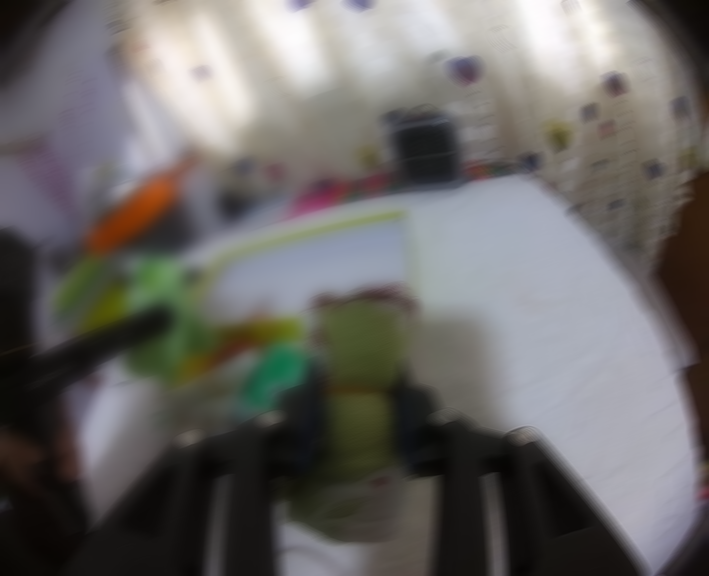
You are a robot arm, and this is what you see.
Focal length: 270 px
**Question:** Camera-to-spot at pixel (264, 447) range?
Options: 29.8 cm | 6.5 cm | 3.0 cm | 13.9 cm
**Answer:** 6.5 cm

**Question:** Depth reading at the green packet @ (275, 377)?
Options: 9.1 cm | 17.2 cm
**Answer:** 17.2 cm

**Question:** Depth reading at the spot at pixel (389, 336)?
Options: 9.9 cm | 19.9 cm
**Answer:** 9.9 cm

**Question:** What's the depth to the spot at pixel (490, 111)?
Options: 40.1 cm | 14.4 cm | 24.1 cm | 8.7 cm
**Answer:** 40.1 cm

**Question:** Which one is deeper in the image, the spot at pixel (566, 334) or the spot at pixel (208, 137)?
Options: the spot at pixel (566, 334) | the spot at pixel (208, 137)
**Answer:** the spot at pixel (208, 137)

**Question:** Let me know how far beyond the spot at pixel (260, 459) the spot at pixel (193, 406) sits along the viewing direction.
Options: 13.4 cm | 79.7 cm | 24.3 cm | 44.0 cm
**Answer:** 13.4 cm

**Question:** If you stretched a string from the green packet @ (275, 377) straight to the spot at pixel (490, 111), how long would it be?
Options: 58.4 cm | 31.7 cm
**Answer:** 58.4 cm

